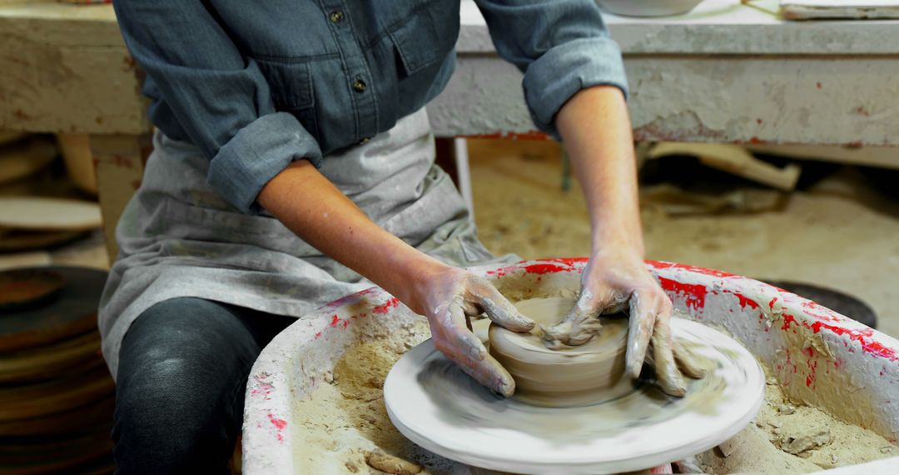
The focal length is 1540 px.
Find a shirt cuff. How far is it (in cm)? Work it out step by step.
Pixel: (260, 157)
Opposite edges: (216, 189), (302, 126)
Size in pixels = sqrt((302 - 216)^2 + (189 - 126)^2) = 107 px
Physical size: about 10.4 cm
Distance from the camera = focal length * physical size / size in pixels = 1540 * 10.4 / 107 = 149.7 cm
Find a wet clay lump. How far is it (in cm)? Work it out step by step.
Pixel: (564, 362)
Opposite edges: (489, 339), (629, 379)
Size in pixels = sqrt((629 - 489)^2 + (379 - 339)^2) = 146 px
Physical size: about 12.7 cm
Distance from the camera = focal length * physical size / size in pixels = 1540 * 12.7 / 146 = 134.0 cm
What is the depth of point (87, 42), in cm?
211.3
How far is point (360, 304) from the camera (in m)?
1.50
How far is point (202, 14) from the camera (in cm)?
151.6
